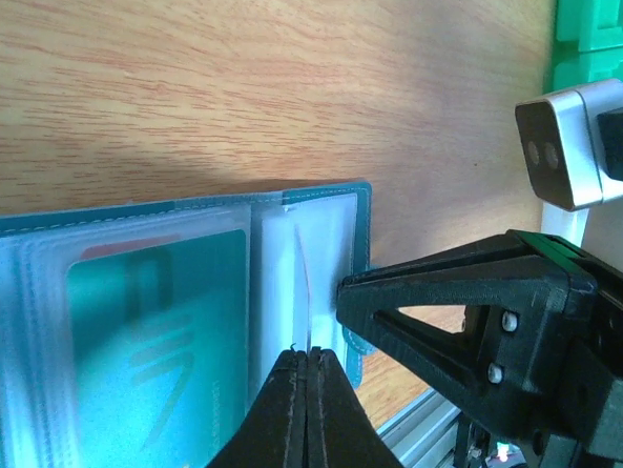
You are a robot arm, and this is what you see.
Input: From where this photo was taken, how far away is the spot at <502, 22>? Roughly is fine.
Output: 273 mm
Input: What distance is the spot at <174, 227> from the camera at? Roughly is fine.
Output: 110 mm
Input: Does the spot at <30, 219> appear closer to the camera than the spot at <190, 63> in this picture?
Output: Yes
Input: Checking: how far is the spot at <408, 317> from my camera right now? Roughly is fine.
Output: 182 mm
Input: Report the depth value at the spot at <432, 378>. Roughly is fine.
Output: 160 mm
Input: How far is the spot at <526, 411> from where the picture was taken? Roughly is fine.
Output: 146 mm
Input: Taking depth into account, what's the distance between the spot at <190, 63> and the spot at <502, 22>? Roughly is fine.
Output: 244 mm
